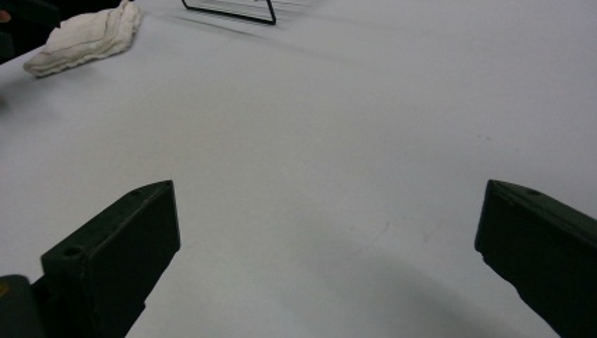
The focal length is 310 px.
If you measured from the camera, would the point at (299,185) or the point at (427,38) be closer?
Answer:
The point at (299,185).
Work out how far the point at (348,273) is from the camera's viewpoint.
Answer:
14.0 centimetres.
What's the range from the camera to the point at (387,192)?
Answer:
16.5 centimetres.
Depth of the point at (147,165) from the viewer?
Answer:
22.8 centimetres.
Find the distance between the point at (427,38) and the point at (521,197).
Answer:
22.2 centimetres.
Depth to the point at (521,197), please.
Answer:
7.4 centimetres.
